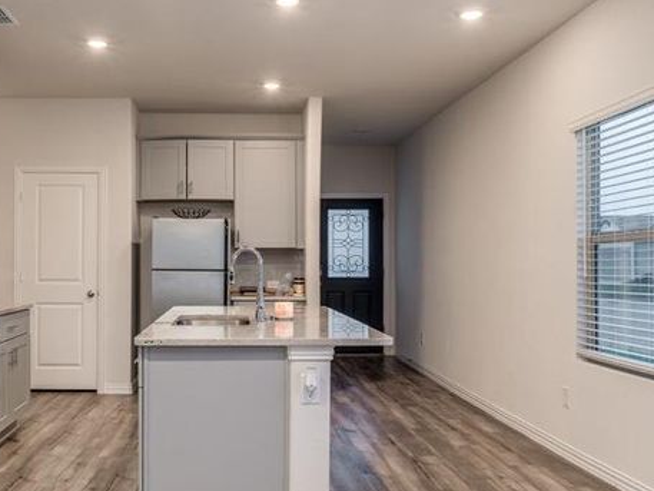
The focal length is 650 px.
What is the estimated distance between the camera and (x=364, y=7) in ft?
12.7

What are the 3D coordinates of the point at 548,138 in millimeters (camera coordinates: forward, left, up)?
(4458, -1396, 684)

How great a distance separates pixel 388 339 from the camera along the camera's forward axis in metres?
2.51

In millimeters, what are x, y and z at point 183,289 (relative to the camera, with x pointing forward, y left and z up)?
(5546, 1258, -390)

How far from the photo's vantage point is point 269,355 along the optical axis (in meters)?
2.67

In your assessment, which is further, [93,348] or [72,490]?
[93,348]

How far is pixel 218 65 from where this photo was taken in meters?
4.82

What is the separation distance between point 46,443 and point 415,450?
2.36 m

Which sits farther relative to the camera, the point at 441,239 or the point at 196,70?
the point at 441,239

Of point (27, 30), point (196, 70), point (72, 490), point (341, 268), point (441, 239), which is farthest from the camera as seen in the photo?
point (341, 268)

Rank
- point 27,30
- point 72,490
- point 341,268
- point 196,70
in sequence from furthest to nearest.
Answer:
point 341,268, point 196,70, point 27,30, point 72,490

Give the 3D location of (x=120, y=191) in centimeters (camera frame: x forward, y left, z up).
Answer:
(560, 184, 48)

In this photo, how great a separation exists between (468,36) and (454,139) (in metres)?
1.85

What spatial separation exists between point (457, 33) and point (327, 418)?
2810mm

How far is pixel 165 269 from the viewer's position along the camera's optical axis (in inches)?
217

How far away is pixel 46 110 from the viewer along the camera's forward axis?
5575 millimetres

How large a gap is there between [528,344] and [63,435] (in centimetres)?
322

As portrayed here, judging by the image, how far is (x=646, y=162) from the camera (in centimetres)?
352

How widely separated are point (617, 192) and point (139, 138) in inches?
164

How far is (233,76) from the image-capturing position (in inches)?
202

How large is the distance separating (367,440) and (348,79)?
2.80 m

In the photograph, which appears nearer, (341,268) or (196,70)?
(196,70)

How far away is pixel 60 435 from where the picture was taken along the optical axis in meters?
4.14
